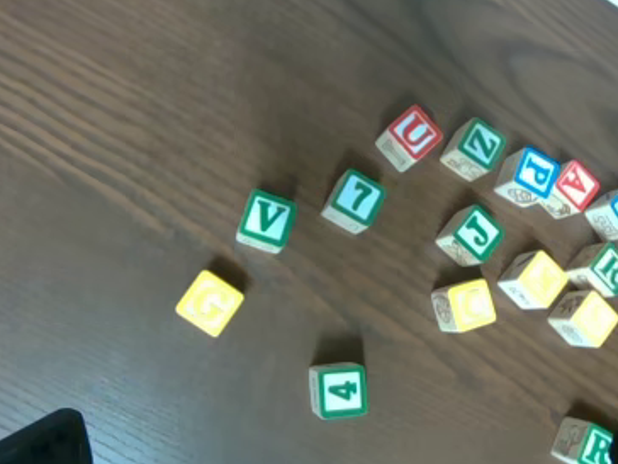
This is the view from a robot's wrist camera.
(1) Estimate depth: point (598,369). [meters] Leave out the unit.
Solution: 0.405
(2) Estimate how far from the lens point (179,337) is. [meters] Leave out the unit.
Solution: 0.359
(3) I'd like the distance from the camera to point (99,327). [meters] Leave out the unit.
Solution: 0.352
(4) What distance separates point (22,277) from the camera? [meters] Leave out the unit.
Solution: 0.349
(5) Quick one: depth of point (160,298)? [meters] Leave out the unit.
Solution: 0.361
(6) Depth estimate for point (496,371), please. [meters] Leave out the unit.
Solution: 0.391
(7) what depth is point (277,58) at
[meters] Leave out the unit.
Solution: 0.401
